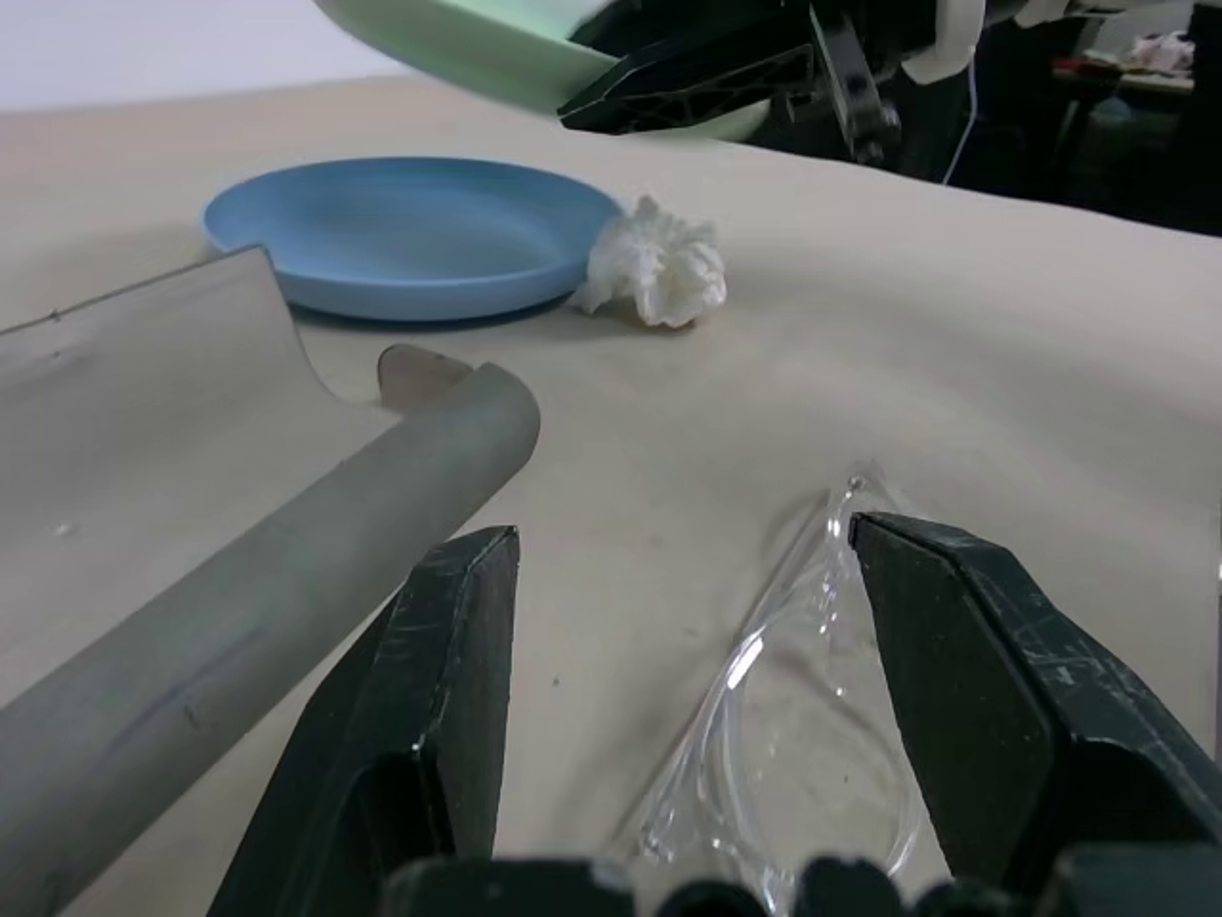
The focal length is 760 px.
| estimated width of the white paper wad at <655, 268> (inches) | 2.3 |
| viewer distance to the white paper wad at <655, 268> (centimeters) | 29.9 |
